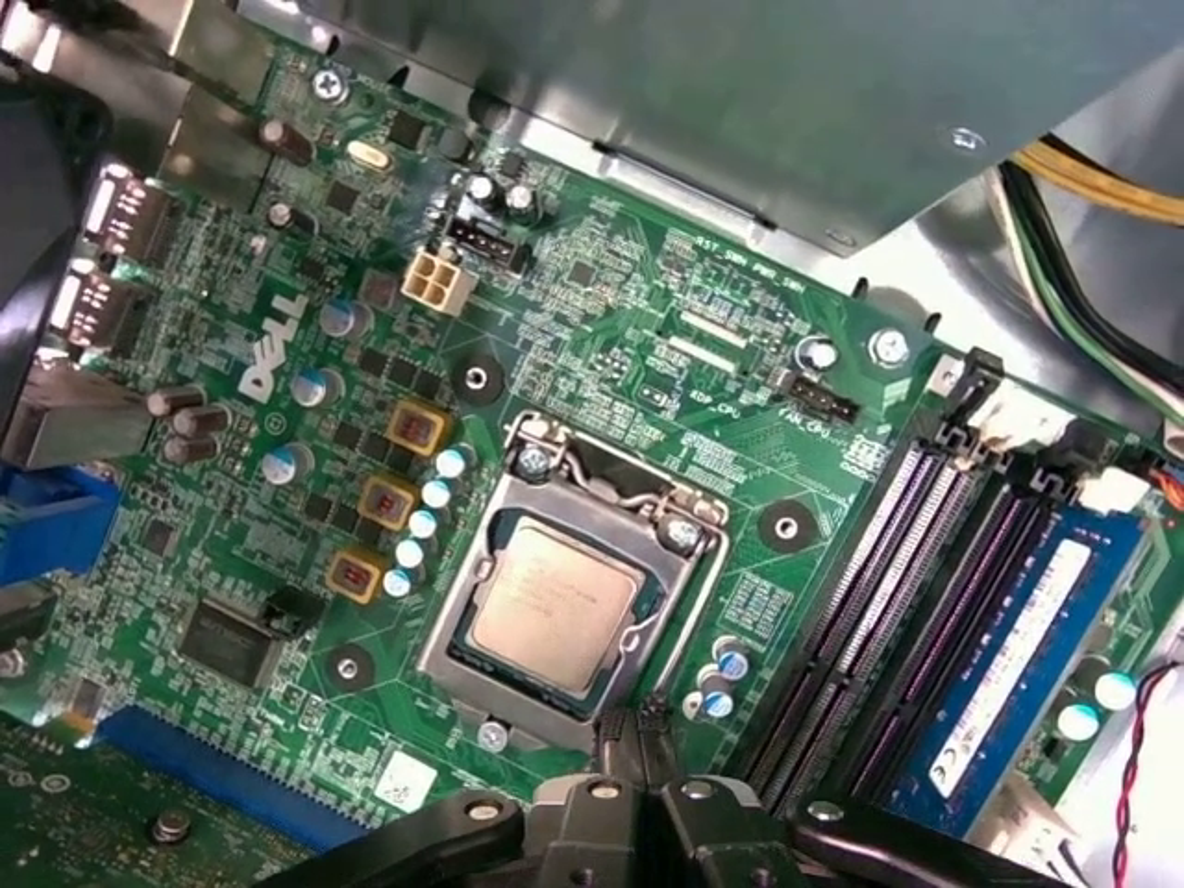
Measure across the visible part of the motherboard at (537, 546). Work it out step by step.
Physical span ≈ 24.7 cm
Edge pixels: (64, 345), (1070, 773)
Apparent span = sqrt((1070 - 64)^2 + (773 - 345)^2) = 1093 px
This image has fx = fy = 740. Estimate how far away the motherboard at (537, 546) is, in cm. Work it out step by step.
Depth = focal length * physical span / apparent span = 740 * 24.7 / 1093 = 16.7 cm
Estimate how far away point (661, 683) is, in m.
0.166
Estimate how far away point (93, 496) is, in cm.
17.1
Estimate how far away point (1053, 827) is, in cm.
13.7
